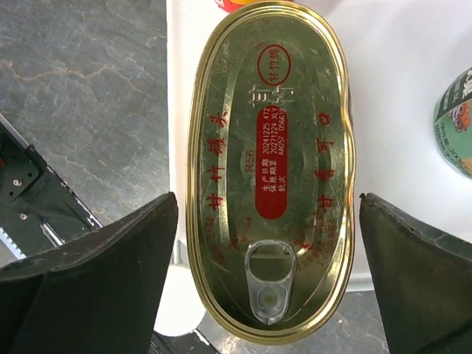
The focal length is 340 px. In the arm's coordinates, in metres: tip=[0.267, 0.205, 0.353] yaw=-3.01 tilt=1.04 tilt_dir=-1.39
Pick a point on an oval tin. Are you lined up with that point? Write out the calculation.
Oval tin: at (270, 221)
Where the gripper would land if lowered vertically: (267, 204)
Offset right in the image ≈ 0.002 m
Offset up in the image ≈ -0.006 m
Image right, in the arm's axes = (cos(yaw), sin(yaw)) = (cos(-3.01), sin(-3.01)) = (-0.991, -0.131)
Image up, in the arm's axes = (-sin(yaw), cos(yaw)) = (0.131, -0.991)
Move = offset right × image right + offset up × image up = 0.002 × (-0.991, -0.131) + (-0.006) × (0.131, -0.991) = (-0.003, 0.006) m
New position = tip + move = (0.267, 0.205) + (-0.003, 0.006) = (0.264, 0.211) m
Distance to move = √((-0.003)² + 0.006²) = 0.007 m
Lined up (within 0.02 m)? 0.007 < 0.02, so yes
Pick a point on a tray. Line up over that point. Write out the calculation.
Tray: at (412, 29)
Where the gripper would land if lowered vertically: (267, 204)
Offset right in the image ≈ 0.080 m
Offset up in the image ≈ 0.101 m
Image right, in the arm's axes = (cos(yaw), sin(yaw)) = (cos(-3.01), sin(-3.01)) = (-0.991, -0.131)
Image up, in the arm's axes = (-sin(yaw), cos(yaw)) = (0.131, -0.991)
Move = offset right × image right + offset up × image up = 0.080 × (-0.991, -0.131) + 0.101 × (0.131, -0.991) = (-0.066, -0.111) m
New position = tip + move = (0.267, 0.205) + (-0.066, -0.111) = (0.201, 0.094) m
Distance to move = √((-0.066)² + (-0.111)²) = 0.129 m
Lined up before the move (within 0.02 m)? 0.129 ≥ 0.02, so no
